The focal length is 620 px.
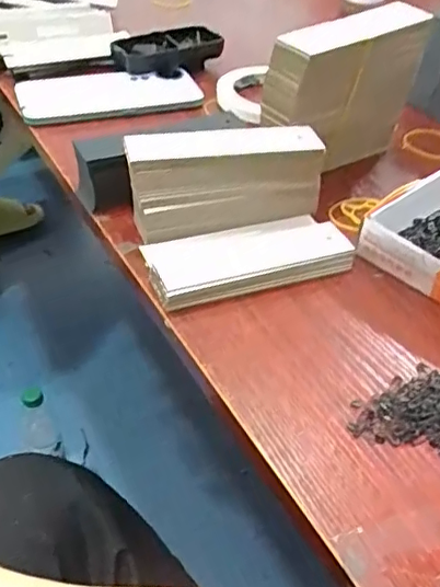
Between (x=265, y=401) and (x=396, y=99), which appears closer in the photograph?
(x=265, y=401)

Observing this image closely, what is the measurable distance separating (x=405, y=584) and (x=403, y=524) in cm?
2.8

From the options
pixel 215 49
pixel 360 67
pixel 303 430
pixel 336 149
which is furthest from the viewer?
pixel 215 49

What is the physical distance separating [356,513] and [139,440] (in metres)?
0.968

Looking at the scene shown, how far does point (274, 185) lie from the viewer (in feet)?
1.391

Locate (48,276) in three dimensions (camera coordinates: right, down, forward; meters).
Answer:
(-0.484, -0.048, 1.728)

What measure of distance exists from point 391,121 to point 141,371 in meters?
0.874

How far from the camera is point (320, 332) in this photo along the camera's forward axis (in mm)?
363

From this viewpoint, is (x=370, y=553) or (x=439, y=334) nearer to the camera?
(x=370, y=553)

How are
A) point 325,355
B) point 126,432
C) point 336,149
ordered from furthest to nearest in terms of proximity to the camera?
point 126,432, point 336,149, point 325,355

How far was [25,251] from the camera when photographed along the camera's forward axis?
175.2 cm

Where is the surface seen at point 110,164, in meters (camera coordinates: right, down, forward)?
(-0.075, -0.087, 0.424)

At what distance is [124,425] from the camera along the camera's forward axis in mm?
1213

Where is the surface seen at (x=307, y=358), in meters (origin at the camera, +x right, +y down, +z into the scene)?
(0.049, 0.037, 0.347)

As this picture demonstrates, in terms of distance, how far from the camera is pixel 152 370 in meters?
1.273

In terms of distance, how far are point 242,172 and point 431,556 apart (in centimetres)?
25.4

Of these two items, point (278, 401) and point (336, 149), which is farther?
point (336, 149)

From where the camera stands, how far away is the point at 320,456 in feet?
0.968

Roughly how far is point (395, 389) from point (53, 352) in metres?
1.107

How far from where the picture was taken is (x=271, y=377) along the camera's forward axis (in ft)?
1.095

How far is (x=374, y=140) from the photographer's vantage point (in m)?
0.521

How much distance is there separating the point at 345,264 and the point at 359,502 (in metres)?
0.171

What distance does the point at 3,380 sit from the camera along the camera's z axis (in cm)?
127.9
